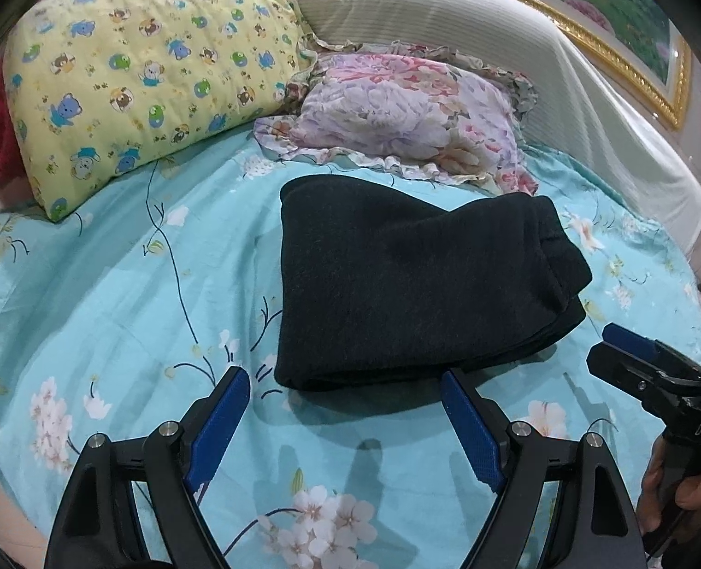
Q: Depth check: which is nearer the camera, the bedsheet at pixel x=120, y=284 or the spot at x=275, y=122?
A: bedsheet at pixel x=120, y=284
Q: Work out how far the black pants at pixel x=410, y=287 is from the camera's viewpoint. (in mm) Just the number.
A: 157
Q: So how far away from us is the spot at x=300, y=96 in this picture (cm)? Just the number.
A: 39.4
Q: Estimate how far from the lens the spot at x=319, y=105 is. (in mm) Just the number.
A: 368
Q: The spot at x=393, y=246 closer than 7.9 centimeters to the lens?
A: no
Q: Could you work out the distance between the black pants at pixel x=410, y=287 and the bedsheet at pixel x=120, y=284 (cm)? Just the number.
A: 22.4
